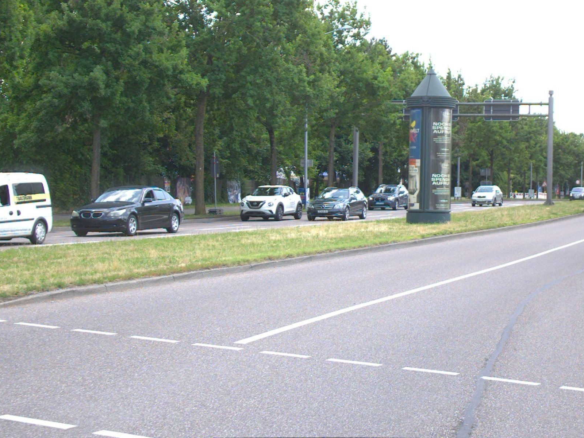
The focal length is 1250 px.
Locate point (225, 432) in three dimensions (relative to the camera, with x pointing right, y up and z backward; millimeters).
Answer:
(-408, -1299, -7672)

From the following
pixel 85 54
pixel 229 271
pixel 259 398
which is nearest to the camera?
pixel 259 398

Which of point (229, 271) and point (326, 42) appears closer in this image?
point (229, 271)

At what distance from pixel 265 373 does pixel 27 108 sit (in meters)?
39.1

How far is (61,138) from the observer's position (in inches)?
2118

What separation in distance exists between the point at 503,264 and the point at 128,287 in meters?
10.5

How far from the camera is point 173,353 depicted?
10.9 metres

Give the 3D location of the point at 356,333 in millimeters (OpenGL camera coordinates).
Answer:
(669, -1174, -12936)

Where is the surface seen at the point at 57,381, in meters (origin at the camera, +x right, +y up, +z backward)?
(-1.74, -1.19, -9.29)

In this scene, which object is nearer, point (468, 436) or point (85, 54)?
point (468, 436)

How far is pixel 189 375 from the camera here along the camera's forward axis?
9.72 metres

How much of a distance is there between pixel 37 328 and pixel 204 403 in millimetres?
3997

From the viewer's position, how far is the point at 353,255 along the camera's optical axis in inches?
986

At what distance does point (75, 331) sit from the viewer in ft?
39.1

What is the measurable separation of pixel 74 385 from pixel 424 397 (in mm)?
2556

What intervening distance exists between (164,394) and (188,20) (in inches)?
1613

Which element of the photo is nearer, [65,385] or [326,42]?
[65,385]

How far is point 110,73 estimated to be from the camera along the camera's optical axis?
4401 centimetres

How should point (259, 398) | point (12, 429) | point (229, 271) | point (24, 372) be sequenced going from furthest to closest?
point (229, 271) > point (24, 372) > point (259, 398) > point (12, 429)

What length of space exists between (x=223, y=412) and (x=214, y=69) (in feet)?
147

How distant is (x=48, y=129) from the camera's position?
4549 centimetres

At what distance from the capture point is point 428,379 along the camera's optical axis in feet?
33.4

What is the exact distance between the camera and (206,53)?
5363cm
